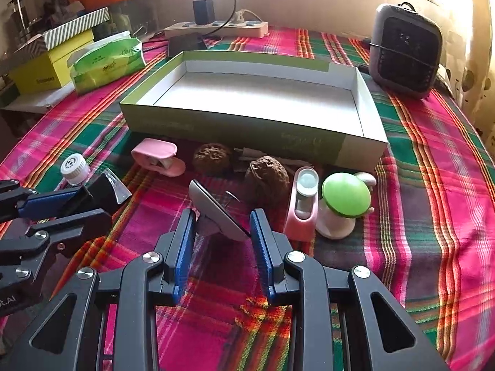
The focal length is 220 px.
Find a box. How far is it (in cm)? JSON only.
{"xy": [289, 107], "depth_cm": 22.8}
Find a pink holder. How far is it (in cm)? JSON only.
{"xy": [153, 154], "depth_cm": 16.3}
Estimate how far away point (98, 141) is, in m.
0.22
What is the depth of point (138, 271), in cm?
7.0
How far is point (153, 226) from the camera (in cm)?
14.6
